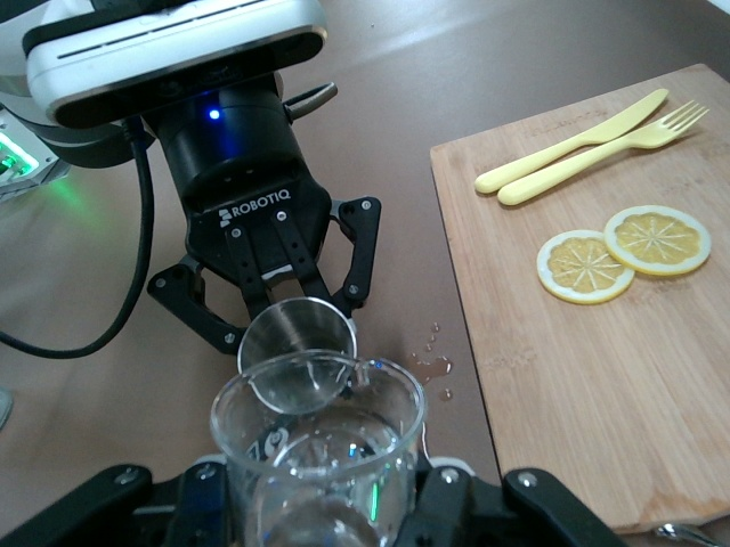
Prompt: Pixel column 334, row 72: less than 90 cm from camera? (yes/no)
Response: Yes

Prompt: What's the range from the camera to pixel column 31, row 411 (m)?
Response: Close to 0.408 m.

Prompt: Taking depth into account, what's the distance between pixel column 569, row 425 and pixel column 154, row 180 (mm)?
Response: About 612 mm, straight-line.

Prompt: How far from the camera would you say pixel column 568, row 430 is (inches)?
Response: Pixel column 568, row 430 sits about 9.0 in away.

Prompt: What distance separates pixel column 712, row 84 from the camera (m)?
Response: It's about 0.351 m away.

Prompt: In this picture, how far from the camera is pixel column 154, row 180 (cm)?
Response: About 62.9 cm from the camera.

